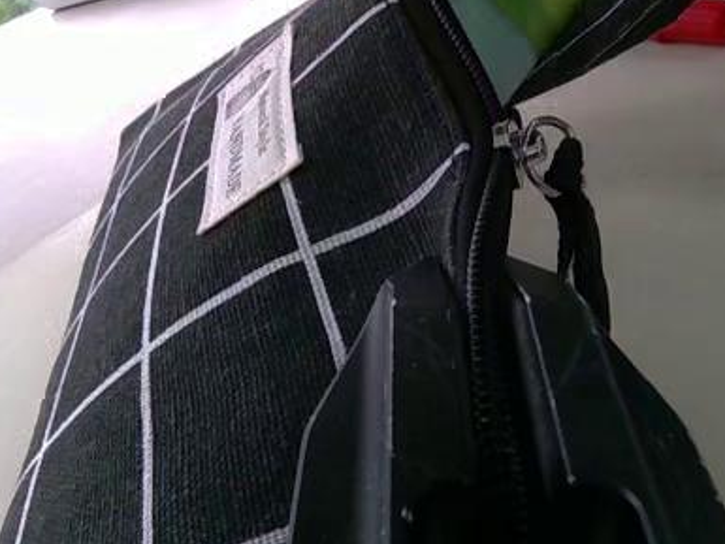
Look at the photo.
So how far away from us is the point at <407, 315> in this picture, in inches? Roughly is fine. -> 3 in
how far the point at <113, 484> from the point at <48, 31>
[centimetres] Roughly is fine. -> 54 cm
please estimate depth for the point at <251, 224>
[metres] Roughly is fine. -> 0.14 m
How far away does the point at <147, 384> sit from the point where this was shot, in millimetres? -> 134 mm
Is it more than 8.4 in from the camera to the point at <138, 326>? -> no
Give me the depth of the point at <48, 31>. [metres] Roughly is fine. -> 0.57 m
